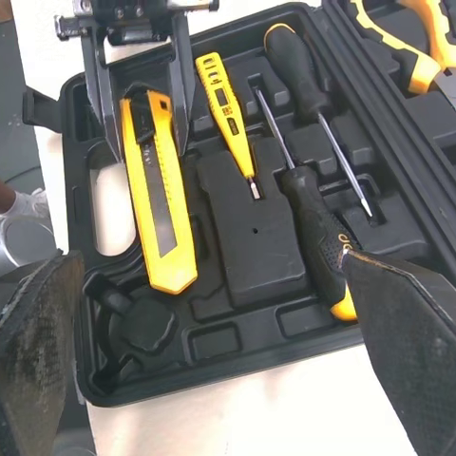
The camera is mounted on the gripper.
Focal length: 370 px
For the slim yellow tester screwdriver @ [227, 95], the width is 1.5 cm.
